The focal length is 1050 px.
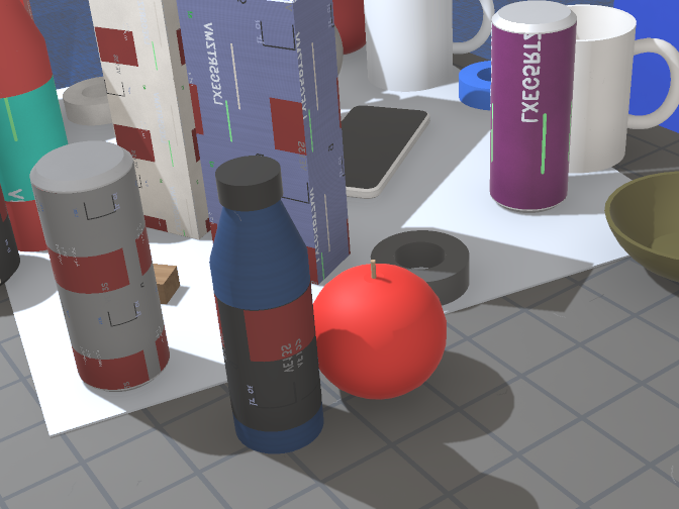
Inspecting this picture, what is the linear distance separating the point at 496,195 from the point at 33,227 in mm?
319

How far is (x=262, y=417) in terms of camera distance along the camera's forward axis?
52.1 cm

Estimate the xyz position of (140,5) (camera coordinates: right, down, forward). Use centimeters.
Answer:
(-12.2, -15.3, 63.8)

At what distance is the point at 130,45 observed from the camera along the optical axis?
2.162 feet

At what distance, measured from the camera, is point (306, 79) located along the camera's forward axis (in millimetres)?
593

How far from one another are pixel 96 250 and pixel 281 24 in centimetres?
16.2

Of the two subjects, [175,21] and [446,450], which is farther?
[175,21]

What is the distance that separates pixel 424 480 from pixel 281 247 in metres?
0.136

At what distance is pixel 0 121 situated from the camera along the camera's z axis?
2.192 ft

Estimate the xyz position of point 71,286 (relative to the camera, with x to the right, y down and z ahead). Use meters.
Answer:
(-0.141, 0.017, 0.543)

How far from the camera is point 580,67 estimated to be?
722 mm

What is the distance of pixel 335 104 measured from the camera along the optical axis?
629 millimetres

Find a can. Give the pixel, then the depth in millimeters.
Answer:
[102,264], 533 millimeters

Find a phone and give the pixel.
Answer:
[377,145]

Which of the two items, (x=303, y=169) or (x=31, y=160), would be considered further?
(x=31, y=160)

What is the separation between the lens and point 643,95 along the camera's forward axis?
1200 mm

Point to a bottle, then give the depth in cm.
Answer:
(265, 310), 48.6 cm

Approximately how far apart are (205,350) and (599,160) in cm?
33.0

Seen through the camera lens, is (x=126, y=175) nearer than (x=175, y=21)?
Yes

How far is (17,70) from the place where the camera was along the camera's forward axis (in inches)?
25.81
